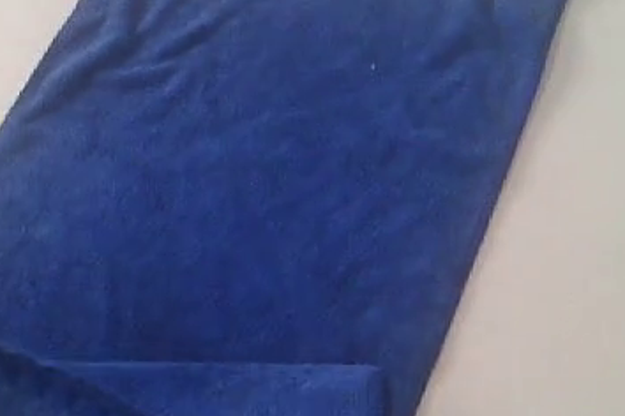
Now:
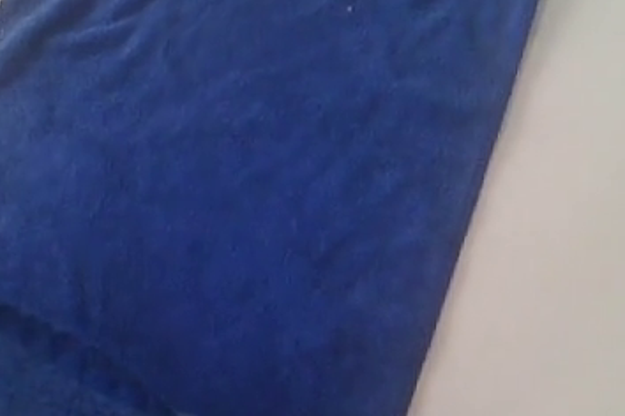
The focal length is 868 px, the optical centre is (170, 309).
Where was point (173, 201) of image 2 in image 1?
[205, 223]
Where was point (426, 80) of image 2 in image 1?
[439, 131]
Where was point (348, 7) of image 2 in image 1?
[372, 65]
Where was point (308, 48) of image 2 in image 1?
[334, 97]
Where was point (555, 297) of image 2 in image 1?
[548, 327]
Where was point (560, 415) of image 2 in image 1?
out of view
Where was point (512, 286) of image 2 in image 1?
[510, 316]
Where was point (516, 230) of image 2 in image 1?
[515, 267]
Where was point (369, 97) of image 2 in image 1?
[388, 143]
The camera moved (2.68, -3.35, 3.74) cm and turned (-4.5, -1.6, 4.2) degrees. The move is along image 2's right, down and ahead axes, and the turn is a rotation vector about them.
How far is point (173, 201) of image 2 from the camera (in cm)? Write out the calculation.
Same point in image 1: (205, 223)
Lens distortion: small
Corrected for the turn = (205, 223) rotated by (4.5, 1.6, -4.2) degrees = (221, 150)
Shift in y = 150 - 201 = -51 px
Pixels from centre = 150 - 309 = -159 px
Depth = (focal length * move down - pixels from centre * move ahead) / shift = (868 * (-3.35) - (-159) * 3.74) / (-51) = (-2907.8 - (-594.66)) / (-51) = -2313.14 / (-51) = 45.4 cm
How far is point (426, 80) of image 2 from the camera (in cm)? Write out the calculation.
Same point in image 1: (439, 131)
Lens distortion: small
Corrected for the turn = (439, 131) rotated by (4.5, 1.6, -4.2) degrees = (455, 36)
Shift in y = 36 - 80 = -44 px
Pixels from centre = 36 - 309 = -273 px
Depth = (focal length * move down - pixels from centre * move ahead) / shift = (868 * (-3.35) - (-273) * 3.74) / (-44) = (-2907.8 - (-1021.02)) / (-44) = -1886.78 / (-44) = 42.9 cm
